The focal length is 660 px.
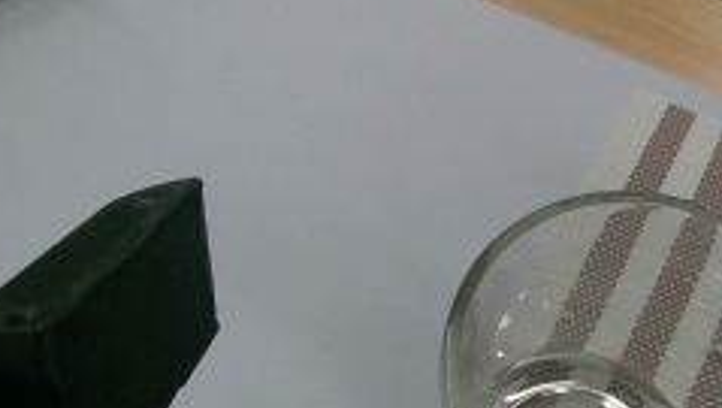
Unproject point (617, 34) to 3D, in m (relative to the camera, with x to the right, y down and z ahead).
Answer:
(0.121, -0.080, 0.293)

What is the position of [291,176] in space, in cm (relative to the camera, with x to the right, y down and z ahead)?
(-2.4, -1.0, 24.0)

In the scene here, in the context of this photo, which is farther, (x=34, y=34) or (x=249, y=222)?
(x=34, y=34)

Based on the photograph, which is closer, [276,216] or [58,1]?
[276,216]

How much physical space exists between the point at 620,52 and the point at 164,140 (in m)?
0.200

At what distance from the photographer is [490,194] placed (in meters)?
0.228

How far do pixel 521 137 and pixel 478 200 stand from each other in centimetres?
3.3

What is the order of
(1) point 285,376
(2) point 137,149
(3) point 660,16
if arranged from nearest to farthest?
(1) point 285,376 → (2) point 137,149 → (3) point 660,16

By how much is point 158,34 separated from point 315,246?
12.9cm

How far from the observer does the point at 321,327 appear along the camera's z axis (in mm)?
208

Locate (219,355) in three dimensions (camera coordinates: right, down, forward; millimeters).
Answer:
(-41, 45, 207)

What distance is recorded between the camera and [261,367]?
0.667ft

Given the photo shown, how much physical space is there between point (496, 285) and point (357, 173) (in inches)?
4.60

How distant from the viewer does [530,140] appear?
23.9 centimetres

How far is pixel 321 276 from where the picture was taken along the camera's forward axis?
217 mm

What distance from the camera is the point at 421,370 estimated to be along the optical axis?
0.197m

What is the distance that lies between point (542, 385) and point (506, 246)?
86 millimetres

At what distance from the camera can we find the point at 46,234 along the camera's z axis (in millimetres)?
236

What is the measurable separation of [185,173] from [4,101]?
86mm

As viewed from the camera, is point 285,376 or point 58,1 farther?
point 58,1

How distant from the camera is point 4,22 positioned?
300 millimetres

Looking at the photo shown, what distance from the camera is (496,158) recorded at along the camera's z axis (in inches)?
9.28

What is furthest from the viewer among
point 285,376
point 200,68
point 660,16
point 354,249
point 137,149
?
point 660,16
